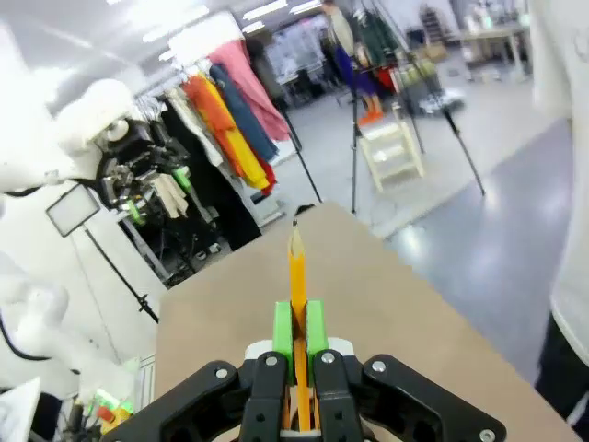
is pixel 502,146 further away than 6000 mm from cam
no
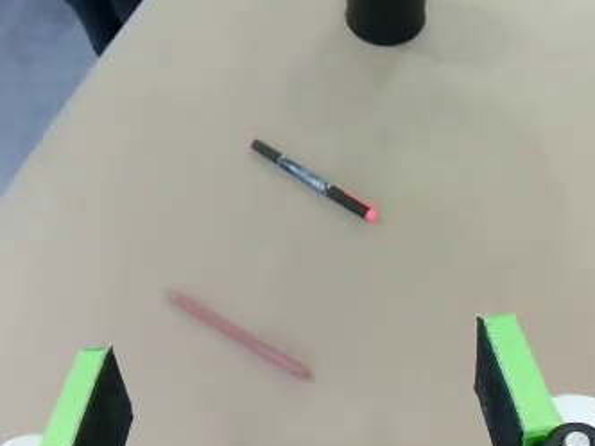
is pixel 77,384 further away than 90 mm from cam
yes
